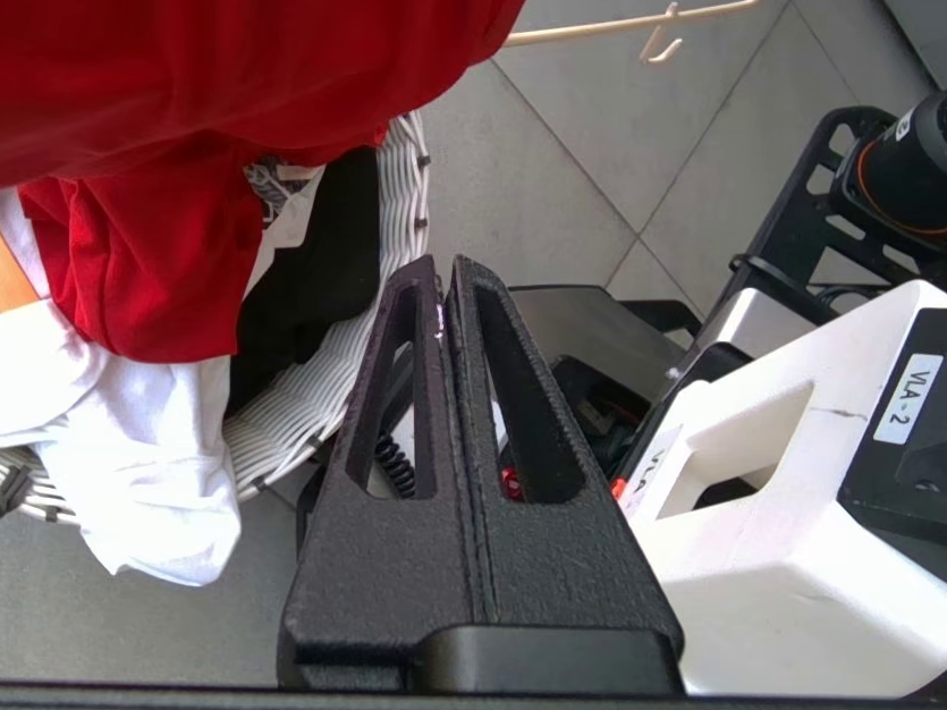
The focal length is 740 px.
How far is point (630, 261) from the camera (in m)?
1.084
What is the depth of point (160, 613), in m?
0.751
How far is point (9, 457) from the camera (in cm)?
41.0
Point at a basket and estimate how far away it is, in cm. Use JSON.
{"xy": [277, 430], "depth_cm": 50.2}
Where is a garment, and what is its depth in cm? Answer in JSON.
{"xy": [316, 286], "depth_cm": 48.4}
